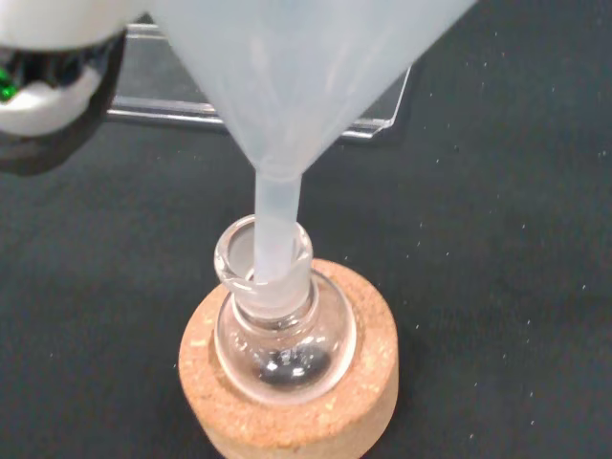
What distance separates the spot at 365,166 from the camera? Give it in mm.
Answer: Its depth is about 312 millimeters.
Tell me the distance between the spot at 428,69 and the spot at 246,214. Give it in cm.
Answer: Straight line: 15.9 centimeters.
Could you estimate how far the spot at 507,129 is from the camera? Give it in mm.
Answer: The depth is 321 millimeters.
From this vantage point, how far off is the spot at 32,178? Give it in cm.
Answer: Looks like 33.6 centimeters.
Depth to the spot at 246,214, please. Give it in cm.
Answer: About 29.7 centimeters.
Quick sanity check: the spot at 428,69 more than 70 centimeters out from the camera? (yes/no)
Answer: No.
